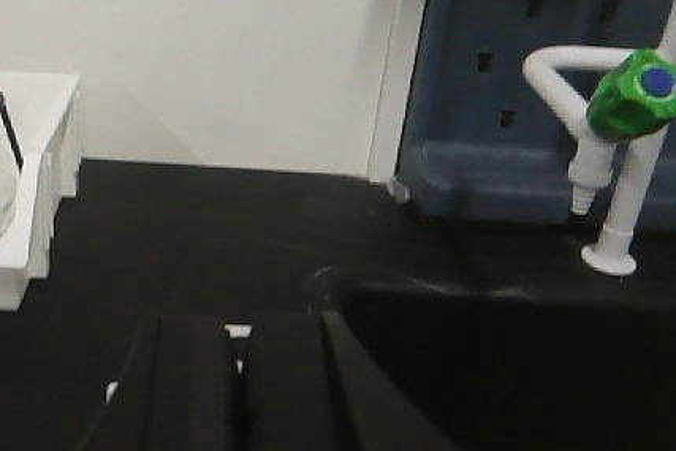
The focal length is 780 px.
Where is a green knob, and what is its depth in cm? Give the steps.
Pixel: (641, 94)
Edge pixels: (614, 68), (662, 127)
Apparent size = sqrt((662 - 614)^2 + (127 - 68)^2) = 76 px
Physical size: about 4.0 cm
Distance = focal length * physical size / apparent size = 780 * 4.0 / 76 = 41.1 cm
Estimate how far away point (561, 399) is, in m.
0.677
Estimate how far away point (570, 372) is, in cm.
66.6
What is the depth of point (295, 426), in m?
0.092
